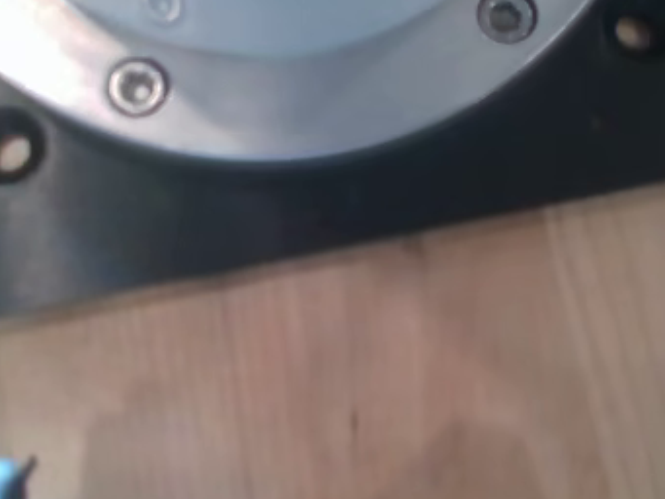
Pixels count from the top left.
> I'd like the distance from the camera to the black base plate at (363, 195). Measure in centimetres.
16.7
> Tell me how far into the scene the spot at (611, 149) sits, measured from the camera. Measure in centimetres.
17.7
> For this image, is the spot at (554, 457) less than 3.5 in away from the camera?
No.
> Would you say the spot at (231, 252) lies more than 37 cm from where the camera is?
No.
